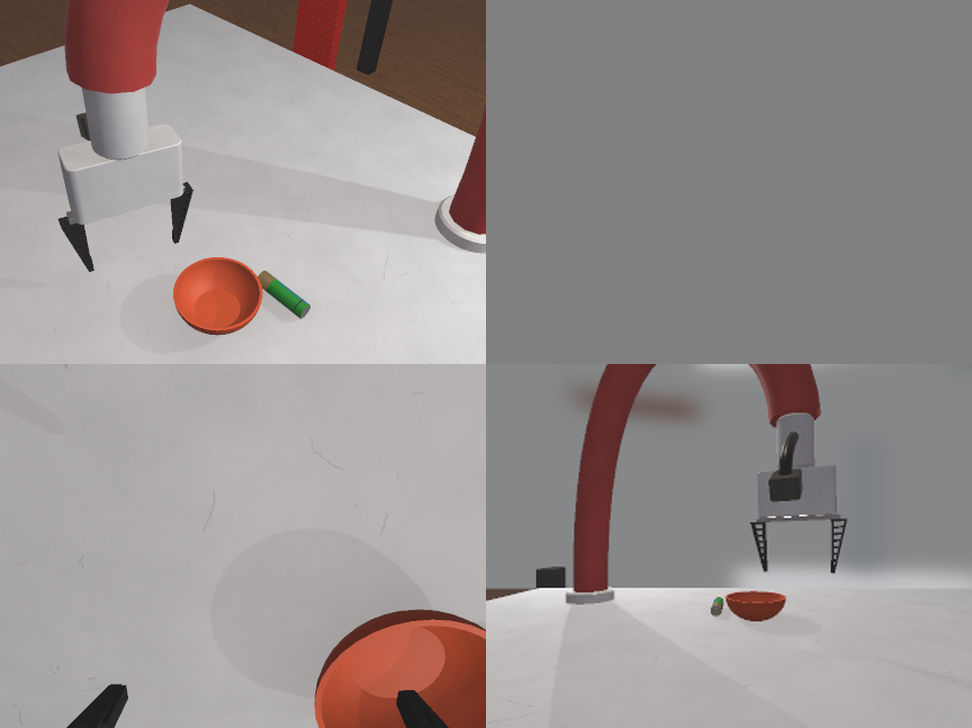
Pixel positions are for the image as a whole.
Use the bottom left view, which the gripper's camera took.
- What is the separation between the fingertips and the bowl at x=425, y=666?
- roughly 12.2 cm
